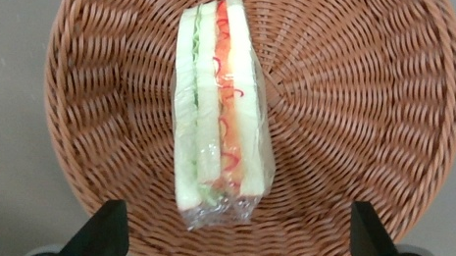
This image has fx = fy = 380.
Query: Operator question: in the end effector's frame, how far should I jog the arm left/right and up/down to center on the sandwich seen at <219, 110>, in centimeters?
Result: 1.7 centimeters left / 2.8 centimeters up
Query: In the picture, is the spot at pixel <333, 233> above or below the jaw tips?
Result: Below
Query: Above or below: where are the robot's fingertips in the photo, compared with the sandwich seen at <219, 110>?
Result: Below
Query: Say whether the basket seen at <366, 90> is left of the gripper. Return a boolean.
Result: False
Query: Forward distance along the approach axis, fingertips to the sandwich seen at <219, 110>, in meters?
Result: 0.061 meters
